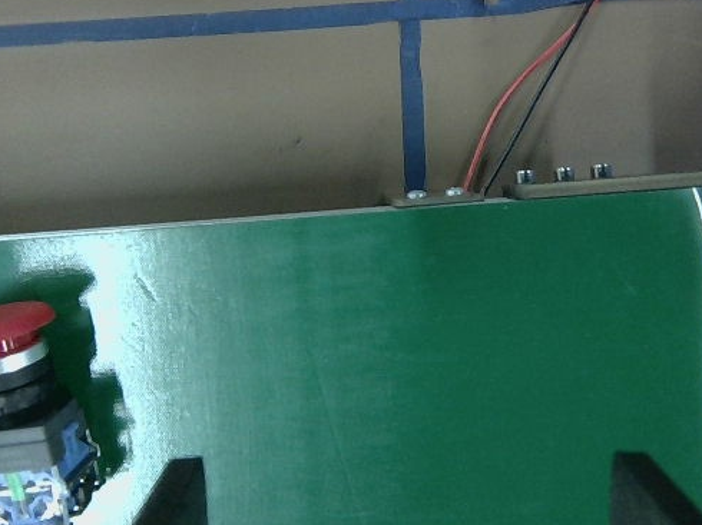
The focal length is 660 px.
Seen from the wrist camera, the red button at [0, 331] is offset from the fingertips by 0.14 m to the left.
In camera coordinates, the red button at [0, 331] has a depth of 0.23 m.
